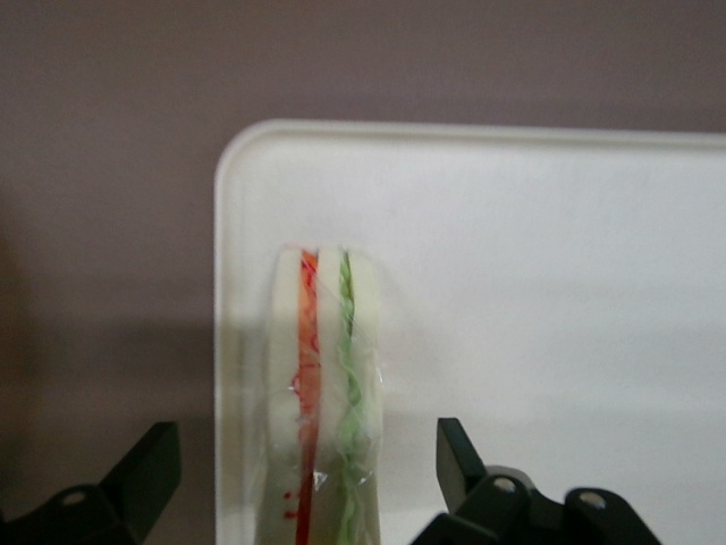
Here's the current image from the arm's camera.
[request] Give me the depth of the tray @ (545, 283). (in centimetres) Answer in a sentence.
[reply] The z-distance from the camera to the tray @ (545, 283) is 24.2 cm.
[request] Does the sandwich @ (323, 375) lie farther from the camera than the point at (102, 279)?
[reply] no
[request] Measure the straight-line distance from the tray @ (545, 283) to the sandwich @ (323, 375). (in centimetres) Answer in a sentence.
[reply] distance from the tray @ (545, 283) to the sandwich @ (323, 375) is roughly 13.2 cm
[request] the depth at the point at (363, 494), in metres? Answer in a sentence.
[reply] Relative to the camera, the point at (363, 494) sits at a depth of 0.193 m.
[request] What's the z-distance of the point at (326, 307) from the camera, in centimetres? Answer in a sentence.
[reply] From where the picture was taken, the point at (326, 307) is about 21.1 cm away.
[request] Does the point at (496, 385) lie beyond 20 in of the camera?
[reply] no
